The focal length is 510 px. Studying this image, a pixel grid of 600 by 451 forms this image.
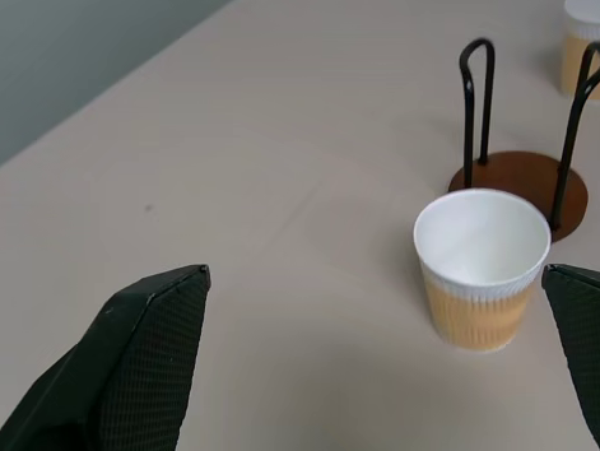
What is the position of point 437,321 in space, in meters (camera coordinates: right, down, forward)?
(0.087, 0.061, 0.308)

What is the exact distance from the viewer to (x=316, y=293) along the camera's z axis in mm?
377

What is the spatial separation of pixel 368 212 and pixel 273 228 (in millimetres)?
84

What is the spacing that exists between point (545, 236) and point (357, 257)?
156 millimetres

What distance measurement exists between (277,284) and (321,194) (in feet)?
0.34

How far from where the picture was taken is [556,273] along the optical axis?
9.8cm

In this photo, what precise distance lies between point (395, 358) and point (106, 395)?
284 millimetres

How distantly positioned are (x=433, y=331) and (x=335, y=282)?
0.277 feet

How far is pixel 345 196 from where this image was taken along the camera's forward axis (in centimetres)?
44.5

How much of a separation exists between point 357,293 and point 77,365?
313 mm

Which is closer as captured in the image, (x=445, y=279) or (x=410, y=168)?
(x=445, y=279)

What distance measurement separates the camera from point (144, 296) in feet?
0.25

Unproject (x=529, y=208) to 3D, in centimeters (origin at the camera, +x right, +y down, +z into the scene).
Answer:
(13.1, -1.0, 27.8)

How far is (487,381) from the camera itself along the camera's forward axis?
0.30m

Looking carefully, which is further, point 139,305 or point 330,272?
point 330,272

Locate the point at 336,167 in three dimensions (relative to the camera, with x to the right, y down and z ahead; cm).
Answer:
(3.6, -5.4, 47.7)

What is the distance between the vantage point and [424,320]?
33.8cm

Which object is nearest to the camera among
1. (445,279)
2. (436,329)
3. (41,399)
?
(41,399)

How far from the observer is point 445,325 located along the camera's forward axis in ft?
0.98

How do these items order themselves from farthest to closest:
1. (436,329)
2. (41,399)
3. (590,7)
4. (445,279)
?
(590,7) → (436,329) → (445,279) → (41,399)

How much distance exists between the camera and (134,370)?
6.8 cm

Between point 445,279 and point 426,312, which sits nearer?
point 445,279

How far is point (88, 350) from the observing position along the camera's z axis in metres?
0.07
